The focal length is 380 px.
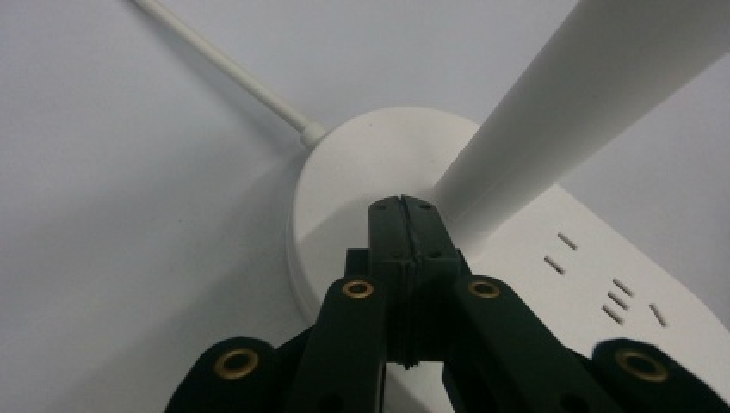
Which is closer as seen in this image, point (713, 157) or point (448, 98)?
point (448, 98)

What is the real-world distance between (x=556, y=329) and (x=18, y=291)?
16.3cm

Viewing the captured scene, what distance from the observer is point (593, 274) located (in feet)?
0.422

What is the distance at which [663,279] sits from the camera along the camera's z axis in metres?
0.135

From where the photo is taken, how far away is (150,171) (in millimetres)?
138

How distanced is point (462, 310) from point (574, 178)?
162mm

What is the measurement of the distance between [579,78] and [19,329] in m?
0.153

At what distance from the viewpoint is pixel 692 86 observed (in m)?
0.271

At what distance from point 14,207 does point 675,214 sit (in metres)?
0.295

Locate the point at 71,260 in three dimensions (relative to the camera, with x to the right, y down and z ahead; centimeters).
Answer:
(-9.3, 1.7, 11.8)

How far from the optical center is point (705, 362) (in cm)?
12.3

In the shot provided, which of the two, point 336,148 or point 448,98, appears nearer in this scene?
point 336,148

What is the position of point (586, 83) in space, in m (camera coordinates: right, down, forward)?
(0.038, -0.021, 0.063)

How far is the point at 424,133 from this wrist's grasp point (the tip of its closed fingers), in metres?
0.046

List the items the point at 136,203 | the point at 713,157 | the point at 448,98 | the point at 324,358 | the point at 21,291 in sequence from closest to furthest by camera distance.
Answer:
the point at 324,358 < the point at 21,291 < the point at 136,203 < the point at 448,98 < the point at 713,157

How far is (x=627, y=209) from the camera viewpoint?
194 millimetres

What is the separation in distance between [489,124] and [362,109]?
4.16 inches

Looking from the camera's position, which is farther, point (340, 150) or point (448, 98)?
point (448, 98)

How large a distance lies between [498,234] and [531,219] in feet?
0.055

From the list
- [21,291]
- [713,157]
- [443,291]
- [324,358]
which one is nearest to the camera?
[324,358]

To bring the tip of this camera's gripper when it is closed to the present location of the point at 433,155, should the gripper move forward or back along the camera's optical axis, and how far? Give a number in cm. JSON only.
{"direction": "forward", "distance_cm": 2.2}

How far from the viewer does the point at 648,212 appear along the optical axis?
197 millimetres

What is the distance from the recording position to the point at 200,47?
0.160m

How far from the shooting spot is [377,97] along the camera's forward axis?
0.610 feet

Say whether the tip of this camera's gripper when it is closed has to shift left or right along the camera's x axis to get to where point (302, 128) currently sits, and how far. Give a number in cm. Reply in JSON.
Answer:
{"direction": "left", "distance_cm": 3.4}

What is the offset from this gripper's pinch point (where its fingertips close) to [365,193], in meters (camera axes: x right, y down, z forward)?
(-0.009, -0.012, 0.007)

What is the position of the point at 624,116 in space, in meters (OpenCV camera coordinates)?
(0.046, -0.016, 0.066)
